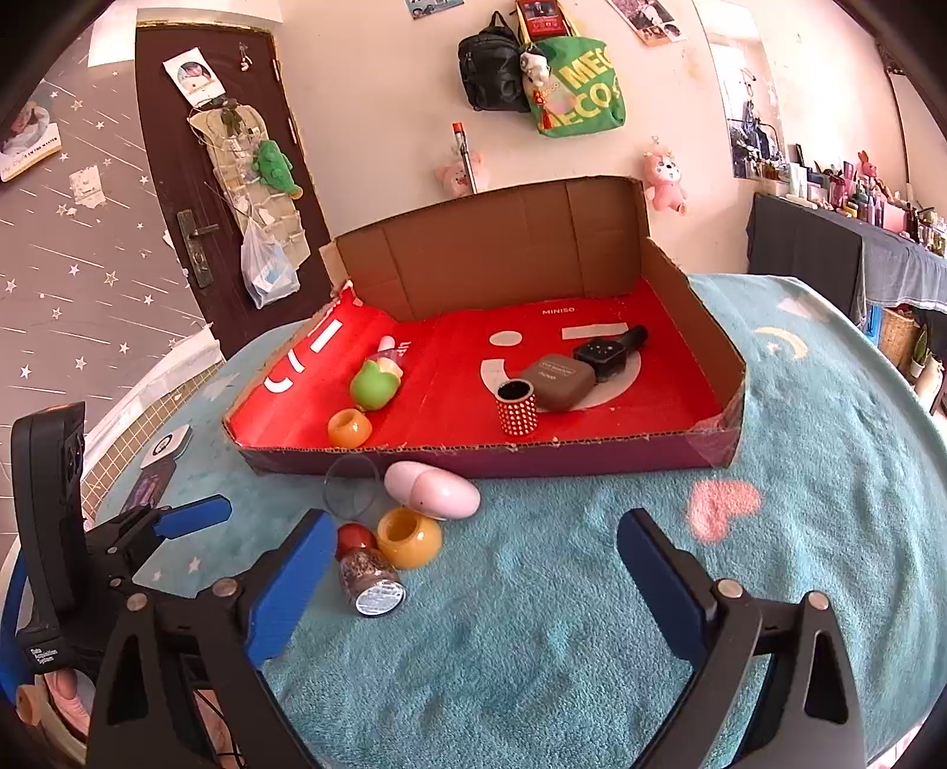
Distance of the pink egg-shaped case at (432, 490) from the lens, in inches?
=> 6.7 inches, roughly.
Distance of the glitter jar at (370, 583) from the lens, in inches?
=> 5.9 inches, roughly.
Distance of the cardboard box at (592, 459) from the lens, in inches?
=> 7.0 inches, roughly.
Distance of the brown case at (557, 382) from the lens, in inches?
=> 9.5 inches, roughly.
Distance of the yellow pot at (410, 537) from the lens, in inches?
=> 6.9 inches, roughly.
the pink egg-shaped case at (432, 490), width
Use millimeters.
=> Maybe 24 millimeters.
